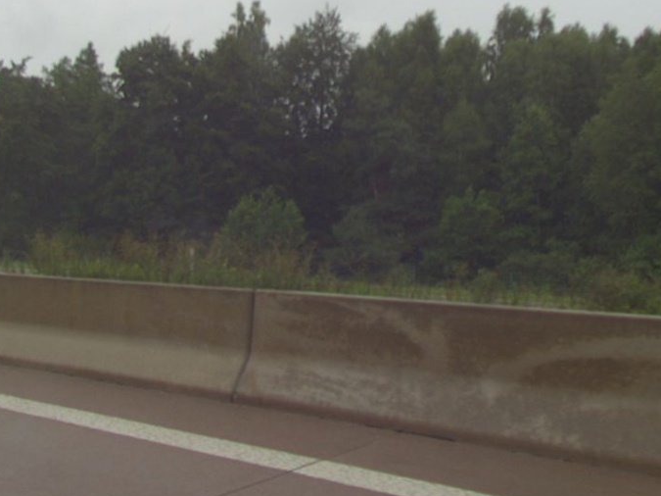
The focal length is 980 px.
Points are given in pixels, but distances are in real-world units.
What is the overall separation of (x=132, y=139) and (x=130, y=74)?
195 inches

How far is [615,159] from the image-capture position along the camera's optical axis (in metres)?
60.1

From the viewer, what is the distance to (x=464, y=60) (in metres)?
76.1

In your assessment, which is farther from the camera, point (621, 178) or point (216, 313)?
point (621, 178)

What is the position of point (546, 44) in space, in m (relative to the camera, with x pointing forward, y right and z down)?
(74.92, 16.31, -15.05)

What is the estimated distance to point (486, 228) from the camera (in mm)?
63249

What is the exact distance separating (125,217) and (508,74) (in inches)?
1241

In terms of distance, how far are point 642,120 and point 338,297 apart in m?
55.8

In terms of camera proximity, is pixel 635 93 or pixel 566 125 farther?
pixel 566 125

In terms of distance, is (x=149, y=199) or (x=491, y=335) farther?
(x=149, y=199)

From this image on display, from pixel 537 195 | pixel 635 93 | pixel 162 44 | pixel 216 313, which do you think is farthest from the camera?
pixel 162 44

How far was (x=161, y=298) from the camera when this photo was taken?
7.98 meters

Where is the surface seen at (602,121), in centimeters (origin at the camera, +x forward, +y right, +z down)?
(6094, 1659, -760)

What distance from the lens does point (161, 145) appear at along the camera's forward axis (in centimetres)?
7440

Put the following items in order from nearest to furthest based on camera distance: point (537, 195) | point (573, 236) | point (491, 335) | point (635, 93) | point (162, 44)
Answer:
point (491, 335), point (635, 93), point (573, 236), point (537, 195), point (162, 44)

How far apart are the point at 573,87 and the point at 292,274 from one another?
7013 cm

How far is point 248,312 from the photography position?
24.2ft

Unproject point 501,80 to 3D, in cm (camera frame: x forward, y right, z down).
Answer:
(7640, 1320, -1263)

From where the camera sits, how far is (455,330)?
6.34 m

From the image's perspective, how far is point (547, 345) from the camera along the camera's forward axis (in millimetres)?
5967

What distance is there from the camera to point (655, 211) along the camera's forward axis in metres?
58.0

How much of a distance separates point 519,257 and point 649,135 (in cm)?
1106

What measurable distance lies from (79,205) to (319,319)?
240 ft
